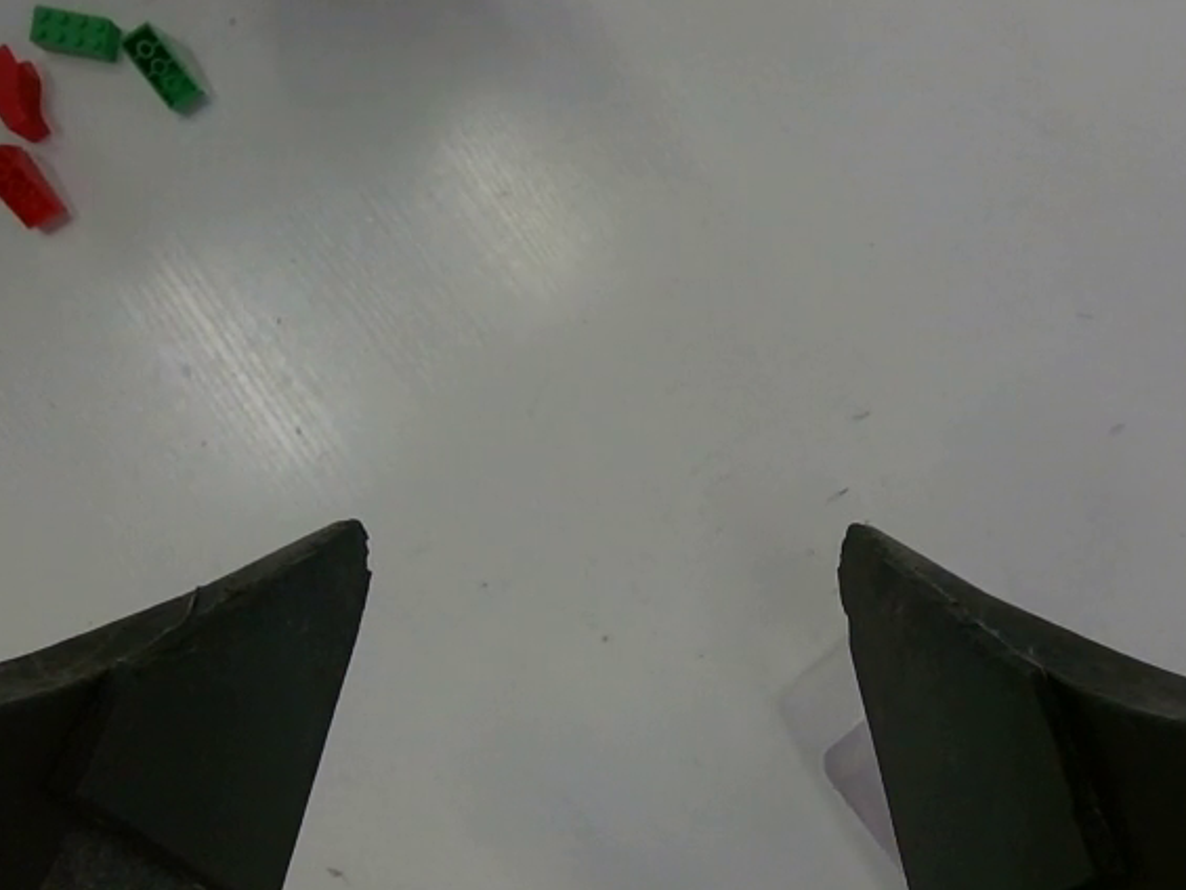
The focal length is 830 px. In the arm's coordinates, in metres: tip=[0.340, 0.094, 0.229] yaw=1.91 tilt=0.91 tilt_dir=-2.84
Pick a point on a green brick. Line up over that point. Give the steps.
Green brick: at (74, 34)
Spot straight below the gripper: (601, 499)
Offset right in the picture ≈ -0.229 m
Offset up in the picture ≈ 0.201 m
Picture right, in the arm's axes = (cos(yaw), sin(yaw)) = (cos(1.91), sin(1.91)) = (-0.333, 0.943)
Picture up, in the arm's axes = (-sin(yaw), cos(yaw)) = (-0.943, -0.333)
Move = offset right · picture right + offset up · picture up = -0.229 · (-0.333, 0.943) + 0.201 · (-0.943, -0.333) = (-0.113, -0.283) m
Target = tip + move = (0.340, 0.094) + (-0.113, -0.283) = (0.227, -0.189) m
Distance to move = √((-0.113)² + (-0.283)²) = 0.305 m
Lined up already (within 0.02 m)? 0.305 ≥ 0.02, so no
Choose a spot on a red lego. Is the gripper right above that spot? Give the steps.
Red lego: at (9, 171)
Spot straight below the gripper: (601, 499)
Offset right in the picture ≈ -0.251 m
Offset up in the picture ≈ 0.138 m
Picture right, in the arm's axes = (cos(yaw), sin(yaw)) = (cos(1.91), sin(1.91)) = (-0.333, 0.943)
Picture up, in the arm's axes = (-sin(yaw), cos(yaw)) = (-0.943, -0.333)
Move = offset right · picture right + offset up · picture up = -0.251 · (-0.333, 0.943) + 0.138 · (-0.943, -0.333) = (-0.047, -0.283) m
Target = tip + move = (0.340, 0.094) + (-0.047, -0.283) = (0.293, -0.189) m
Distance to move = √((-0.047)² + (-0.283)²) = 0.287 m
Lined up (within 0.02 m)? 0.287 ≥ 0.02, so no
